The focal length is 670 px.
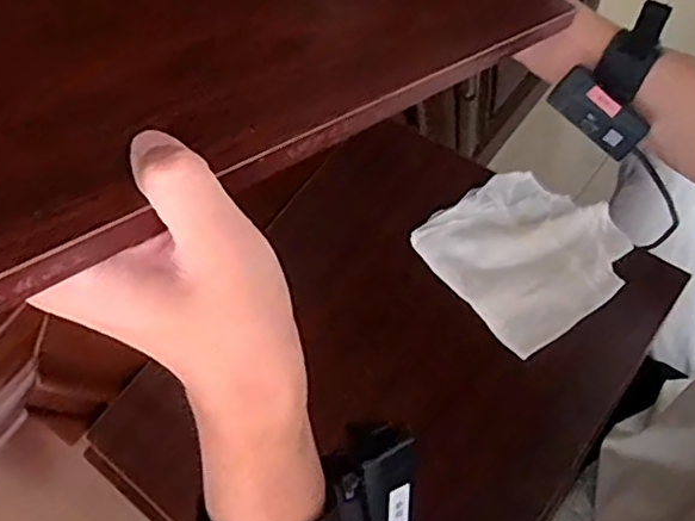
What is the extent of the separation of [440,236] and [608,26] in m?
0.24

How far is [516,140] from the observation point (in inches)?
38.87

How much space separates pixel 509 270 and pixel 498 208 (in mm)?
65

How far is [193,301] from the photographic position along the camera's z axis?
0.24 m

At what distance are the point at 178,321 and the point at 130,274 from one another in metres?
0.02

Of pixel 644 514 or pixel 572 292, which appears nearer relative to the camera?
pixel 644 514

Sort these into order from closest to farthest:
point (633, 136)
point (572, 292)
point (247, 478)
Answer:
point (247, 478), point (633, 136), point (572, 292)

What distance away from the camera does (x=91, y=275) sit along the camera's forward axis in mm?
225

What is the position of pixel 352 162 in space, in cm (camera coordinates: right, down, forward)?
(0.6, -9.4, 65.0)

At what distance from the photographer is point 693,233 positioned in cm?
66.0

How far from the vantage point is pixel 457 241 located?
624mm

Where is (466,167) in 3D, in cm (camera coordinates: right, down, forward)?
(11.7, -9.1, 65.1)

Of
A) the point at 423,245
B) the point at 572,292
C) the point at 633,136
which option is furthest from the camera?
the point at 423,245

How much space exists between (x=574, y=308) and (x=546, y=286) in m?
0.03

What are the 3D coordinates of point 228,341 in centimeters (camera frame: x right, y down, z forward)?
(-4.2, 2.9, 24.8)

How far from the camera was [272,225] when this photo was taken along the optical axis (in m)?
0.64

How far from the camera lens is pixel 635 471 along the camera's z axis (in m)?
0.48

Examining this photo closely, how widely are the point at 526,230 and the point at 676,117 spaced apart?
18.0 centimetres

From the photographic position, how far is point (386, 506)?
0.32 meters

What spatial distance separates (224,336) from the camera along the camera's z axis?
0.807 feet

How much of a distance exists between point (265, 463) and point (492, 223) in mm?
399

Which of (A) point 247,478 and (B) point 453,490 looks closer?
(A) point 247,478

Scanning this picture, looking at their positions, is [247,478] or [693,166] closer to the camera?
[247,478]
